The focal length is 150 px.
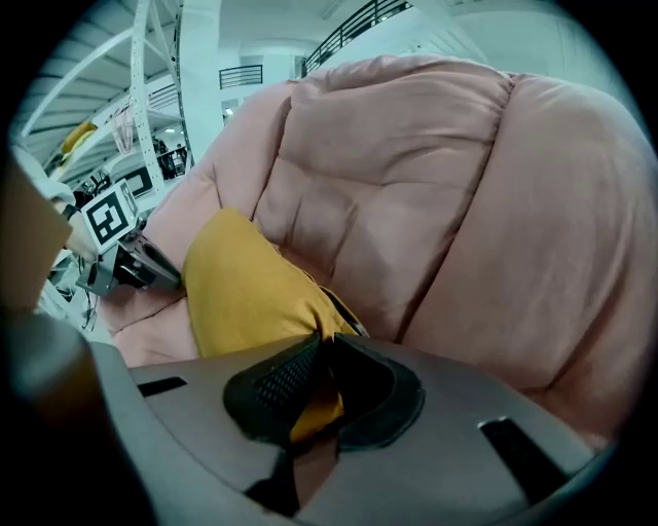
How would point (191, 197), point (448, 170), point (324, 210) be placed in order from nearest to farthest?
1. point (448, 170)
2. point (324, 210)
3. point (191, 197)

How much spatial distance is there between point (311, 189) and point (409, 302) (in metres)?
0.21

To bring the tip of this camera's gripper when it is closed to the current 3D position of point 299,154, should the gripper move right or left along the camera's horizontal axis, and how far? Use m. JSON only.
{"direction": "left", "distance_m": 0.042}

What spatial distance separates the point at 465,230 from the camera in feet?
0.32

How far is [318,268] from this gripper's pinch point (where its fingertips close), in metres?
0.12

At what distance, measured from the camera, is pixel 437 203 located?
12.2 cm

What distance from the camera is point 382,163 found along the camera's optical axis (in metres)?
0.15

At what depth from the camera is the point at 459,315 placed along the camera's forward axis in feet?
0.25

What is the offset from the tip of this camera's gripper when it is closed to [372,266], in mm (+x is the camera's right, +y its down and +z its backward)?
(51, -45, -46)

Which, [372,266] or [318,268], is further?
[318,268]

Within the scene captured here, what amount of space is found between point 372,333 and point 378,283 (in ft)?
0.17

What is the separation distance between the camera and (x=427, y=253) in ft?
0.41

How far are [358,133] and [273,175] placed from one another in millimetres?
183

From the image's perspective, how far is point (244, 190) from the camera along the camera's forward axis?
280 millimetres

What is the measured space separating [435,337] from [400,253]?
0.08 meters

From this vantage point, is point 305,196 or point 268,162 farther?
point 268,162

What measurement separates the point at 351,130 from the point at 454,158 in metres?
0.12

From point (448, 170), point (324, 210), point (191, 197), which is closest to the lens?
point (448, 170)

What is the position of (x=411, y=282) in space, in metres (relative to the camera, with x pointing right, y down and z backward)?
(0.074, 0.021, -0.128)

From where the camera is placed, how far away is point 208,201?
269mm

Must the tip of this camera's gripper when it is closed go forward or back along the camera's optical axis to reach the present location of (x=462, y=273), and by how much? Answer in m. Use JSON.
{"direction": "back", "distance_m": 0.020}

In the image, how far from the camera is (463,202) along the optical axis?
10.9cm

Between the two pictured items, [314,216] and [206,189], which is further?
[206,189]

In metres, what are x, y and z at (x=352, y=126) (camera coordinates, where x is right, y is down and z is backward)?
(0.028, -0.162, -0.155)

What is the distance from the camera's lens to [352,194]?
0.625 ft

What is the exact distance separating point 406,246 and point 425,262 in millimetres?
22

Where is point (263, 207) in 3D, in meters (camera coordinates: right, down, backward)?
(-0.126, -0.100, -0.276)
